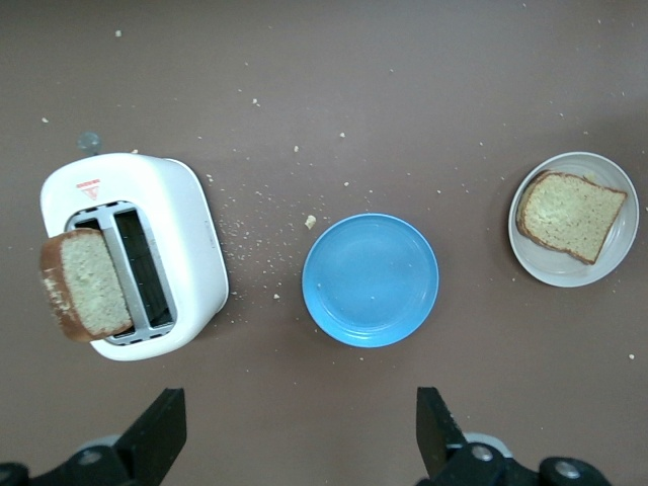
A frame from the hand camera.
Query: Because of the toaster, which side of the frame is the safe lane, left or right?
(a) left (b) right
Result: b
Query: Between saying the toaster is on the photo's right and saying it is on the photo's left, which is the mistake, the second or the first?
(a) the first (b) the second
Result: a
